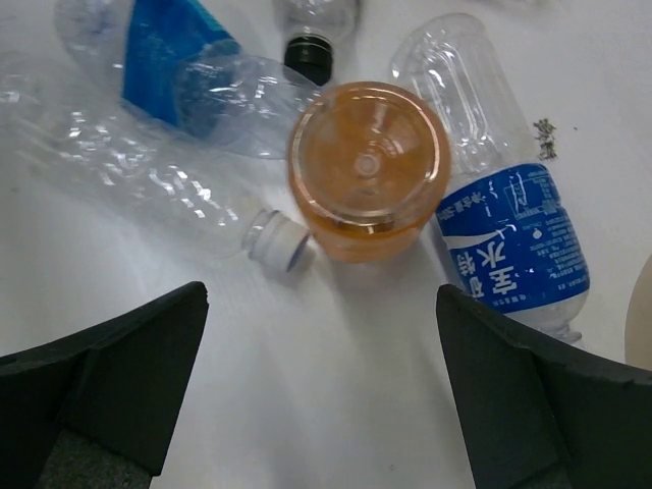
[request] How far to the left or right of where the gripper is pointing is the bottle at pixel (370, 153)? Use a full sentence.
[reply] The left-right offset of the bottle at pixel (370, 153) with respect to the end effector is 0.7 inches right.
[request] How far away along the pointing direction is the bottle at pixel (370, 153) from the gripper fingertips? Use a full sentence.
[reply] The forward offset of the bottle at pixel (370, 153) from the gripper's fingertips along the tool axis is 1.5 inches.
